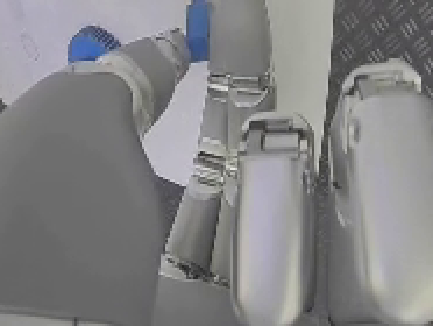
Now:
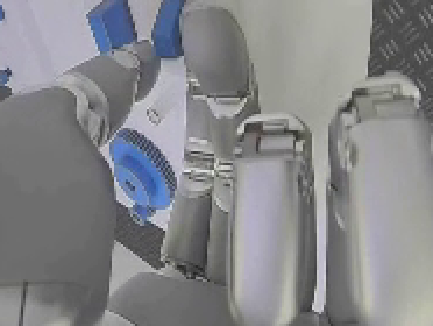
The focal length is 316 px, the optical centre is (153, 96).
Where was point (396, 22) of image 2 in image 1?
out of view
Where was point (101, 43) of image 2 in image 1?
out of view
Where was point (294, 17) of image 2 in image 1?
out of view
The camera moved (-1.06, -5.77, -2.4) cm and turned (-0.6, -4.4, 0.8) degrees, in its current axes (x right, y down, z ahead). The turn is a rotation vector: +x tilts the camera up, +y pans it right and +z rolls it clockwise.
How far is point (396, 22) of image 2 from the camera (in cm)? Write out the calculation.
Same point in image 1: out of view, so can't triangulate
Depth by eye ≈ 9.0 cm
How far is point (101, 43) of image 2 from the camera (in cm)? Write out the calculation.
Same point in image 1: out of view, so can't triangulate
Depth by eye ≈ 15.2 cm
